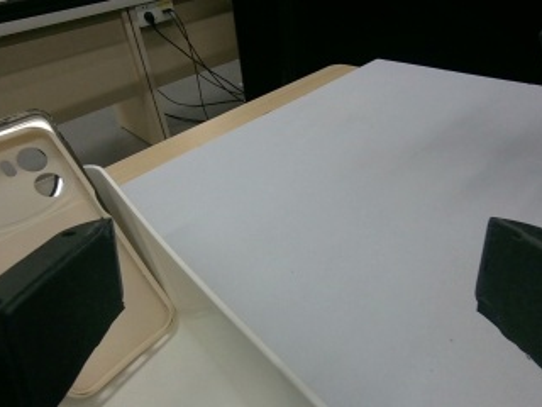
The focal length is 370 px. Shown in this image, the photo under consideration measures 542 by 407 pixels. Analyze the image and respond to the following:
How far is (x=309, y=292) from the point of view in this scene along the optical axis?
0.277 metres

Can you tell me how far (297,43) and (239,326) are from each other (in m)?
1.479

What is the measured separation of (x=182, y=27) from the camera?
62.76 inches

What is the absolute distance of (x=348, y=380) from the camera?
221 mm

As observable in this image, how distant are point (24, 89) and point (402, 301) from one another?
1584 mm

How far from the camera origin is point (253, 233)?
336mm

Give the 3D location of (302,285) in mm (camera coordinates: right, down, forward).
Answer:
(24, 63, 282)

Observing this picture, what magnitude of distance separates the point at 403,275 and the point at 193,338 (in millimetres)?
162

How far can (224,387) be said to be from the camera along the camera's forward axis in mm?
224

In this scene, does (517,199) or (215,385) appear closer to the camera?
(215,385)

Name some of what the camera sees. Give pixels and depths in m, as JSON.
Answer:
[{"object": "case", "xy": [2, 204], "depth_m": 0.235}]

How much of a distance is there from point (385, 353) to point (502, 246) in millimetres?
174

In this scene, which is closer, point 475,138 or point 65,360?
point 65,360

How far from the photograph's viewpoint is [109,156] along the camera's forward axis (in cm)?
190.2

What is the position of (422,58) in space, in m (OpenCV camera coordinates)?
(0.490, -0.468, 1.184)

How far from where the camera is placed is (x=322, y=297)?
10.71 inches

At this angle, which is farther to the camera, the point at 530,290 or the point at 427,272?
the point at 427,272

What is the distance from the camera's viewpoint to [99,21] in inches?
56.01
